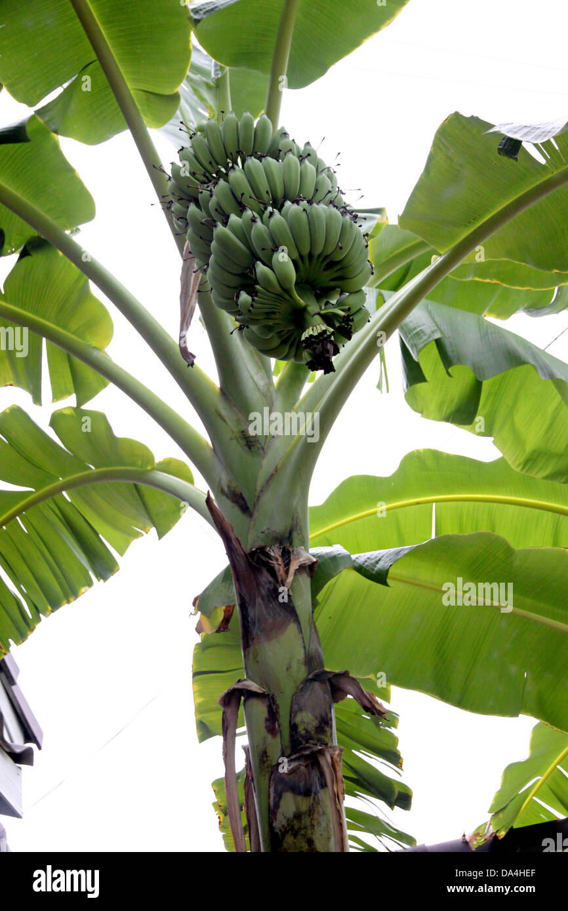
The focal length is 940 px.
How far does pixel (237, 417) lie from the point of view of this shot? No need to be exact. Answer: Roughly 2.4m
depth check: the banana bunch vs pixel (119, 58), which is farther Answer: Pixel (119, 58)
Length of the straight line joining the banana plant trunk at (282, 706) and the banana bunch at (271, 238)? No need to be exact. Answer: Roughly 1.0m
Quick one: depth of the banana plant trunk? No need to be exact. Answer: Roughly 2.1m
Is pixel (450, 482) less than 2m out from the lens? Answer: No
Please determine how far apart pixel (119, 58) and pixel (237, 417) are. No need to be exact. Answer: Roughly 1.0m
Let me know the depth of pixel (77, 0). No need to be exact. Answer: Roughly 2.4m
